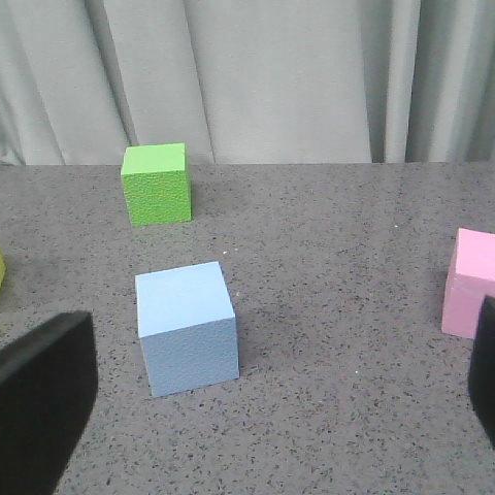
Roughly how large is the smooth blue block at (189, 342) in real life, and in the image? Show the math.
Real span ≈ 8.3 cm
Endpoints: (175, 268), (198, 386)
Span in pixels = sqrt((198 - 175)^2 + (386 - 268)^2) = 120 px
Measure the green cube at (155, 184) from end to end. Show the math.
Real span ≈ 8.0 cm
Endpoints: (153, 146), (158, 222)
Span in pixels = sqrt((158 - 153)^2 + (222 - 146)^2) = 76 px
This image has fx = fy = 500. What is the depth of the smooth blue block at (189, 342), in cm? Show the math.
Distance = focal length * real span / span in pixels = 500 * 8.3 / 120 = 34.6 cm
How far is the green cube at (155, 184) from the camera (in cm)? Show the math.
Distance = focal length * real span / span in pixels = 500 * 8.0 / 76 = 52.6 cm
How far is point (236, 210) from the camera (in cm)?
54.1
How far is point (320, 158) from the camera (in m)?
0.629
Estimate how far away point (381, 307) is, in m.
0.414
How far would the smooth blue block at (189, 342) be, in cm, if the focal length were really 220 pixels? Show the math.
Distance = focal length * real span / span in pixels = 220 * 8.3 / 120 = 15.2 cm
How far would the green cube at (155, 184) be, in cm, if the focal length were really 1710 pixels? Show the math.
Distance = focal length * real span / span in pixels = 1710 * 8.0 / 76 = 180.0 cm
